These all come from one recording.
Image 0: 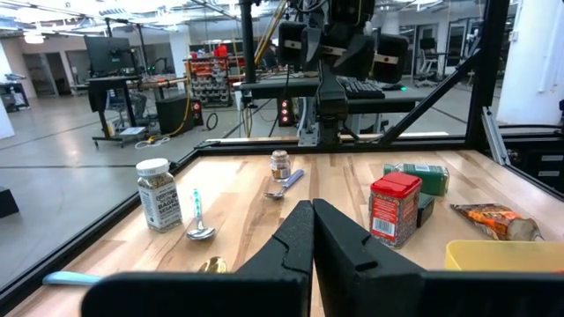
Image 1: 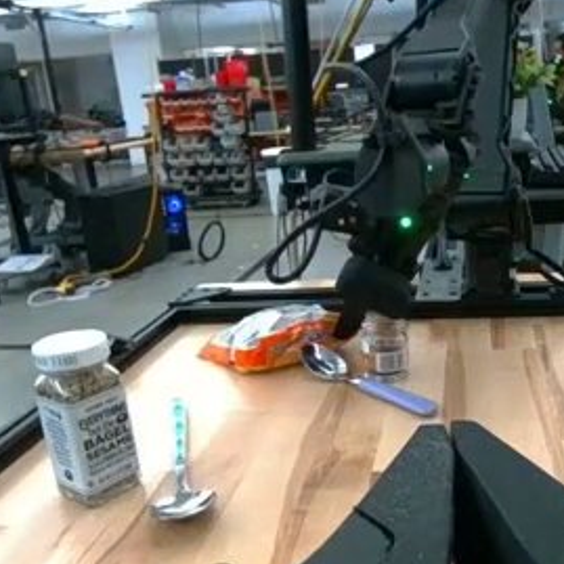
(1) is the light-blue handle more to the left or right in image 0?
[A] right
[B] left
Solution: B
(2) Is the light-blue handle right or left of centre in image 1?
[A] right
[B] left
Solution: A
